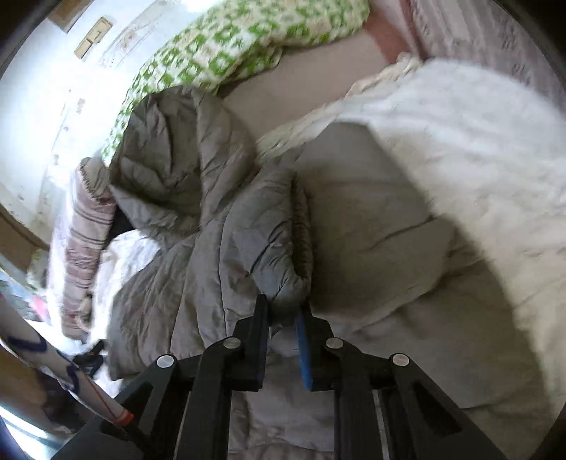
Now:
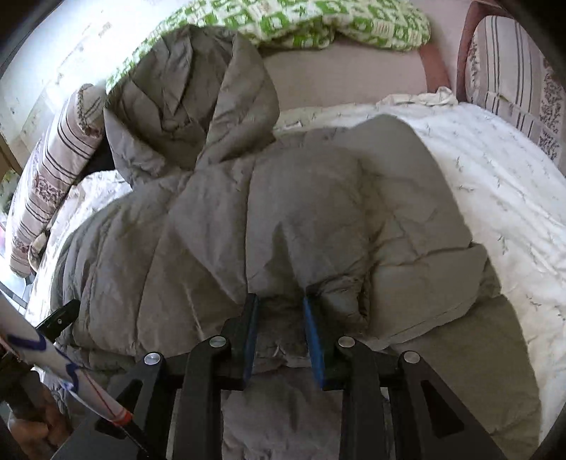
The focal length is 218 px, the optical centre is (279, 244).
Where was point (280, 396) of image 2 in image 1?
[288, 381]
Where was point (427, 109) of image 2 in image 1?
[392, 85]
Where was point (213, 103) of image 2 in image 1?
[198, 155]
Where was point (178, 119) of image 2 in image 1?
[175, 175]
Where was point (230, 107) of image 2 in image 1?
[212, 155]
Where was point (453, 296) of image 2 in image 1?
[415, 274]
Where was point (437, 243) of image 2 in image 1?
[390, 230]
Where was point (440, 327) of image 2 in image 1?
[409, 304]
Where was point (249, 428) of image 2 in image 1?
[270, 410]
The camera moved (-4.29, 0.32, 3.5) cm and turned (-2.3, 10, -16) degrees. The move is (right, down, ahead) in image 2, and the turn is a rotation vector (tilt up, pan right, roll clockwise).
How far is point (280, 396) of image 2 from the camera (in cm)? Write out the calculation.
Match in image 1: (288, 381)
Lens distortion: too large to triangulate
Estimated depth ≈ 9.6 cm
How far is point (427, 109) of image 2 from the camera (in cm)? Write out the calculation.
Match in image 1: (392, 85)
Lens distortion: too large to triangulate
Estimated depth ≈ 28.3 cm
